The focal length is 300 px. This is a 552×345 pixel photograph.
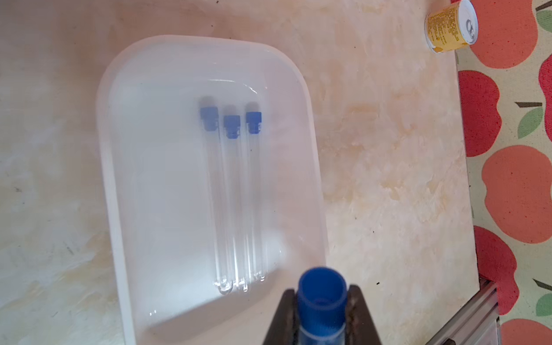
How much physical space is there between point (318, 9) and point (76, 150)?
0.293 meters

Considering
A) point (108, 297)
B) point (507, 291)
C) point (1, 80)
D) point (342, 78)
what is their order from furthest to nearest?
1. point (507, 291)
2. point (342, 78)
3. point (108, 297)
4. point (1, 80)

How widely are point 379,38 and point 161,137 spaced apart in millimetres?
339

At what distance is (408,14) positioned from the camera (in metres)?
0.457

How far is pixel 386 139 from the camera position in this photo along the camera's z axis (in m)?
0.429

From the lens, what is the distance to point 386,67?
16.83 inches

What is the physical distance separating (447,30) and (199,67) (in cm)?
43.8

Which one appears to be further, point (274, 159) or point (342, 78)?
point (342, 78)

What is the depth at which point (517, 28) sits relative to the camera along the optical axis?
50.9 cm

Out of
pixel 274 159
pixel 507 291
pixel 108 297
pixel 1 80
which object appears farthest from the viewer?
pixel 507 291

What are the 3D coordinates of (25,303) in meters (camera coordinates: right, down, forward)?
(-0.163, 0.078, 0.231)

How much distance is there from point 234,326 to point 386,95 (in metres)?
0.343

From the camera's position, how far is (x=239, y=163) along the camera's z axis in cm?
30.1

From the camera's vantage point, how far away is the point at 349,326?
81mm

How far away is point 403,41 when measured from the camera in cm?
45.0

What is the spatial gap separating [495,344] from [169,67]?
31.97 inches

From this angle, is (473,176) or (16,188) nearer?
(16,188)

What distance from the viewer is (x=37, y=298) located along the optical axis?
0.234 m

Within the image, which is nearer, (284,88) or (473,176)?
(284,88)

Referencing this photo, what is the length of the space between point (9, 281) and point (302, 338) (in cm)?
22.5

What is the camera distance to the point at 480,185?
2.057ft

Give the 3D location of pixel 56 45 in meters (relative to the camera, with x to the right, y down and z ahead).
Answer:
(-0.157, -0.088, 0.228)

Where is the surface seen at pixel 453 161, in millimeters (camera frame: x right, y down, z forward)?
(348, -20, 538)
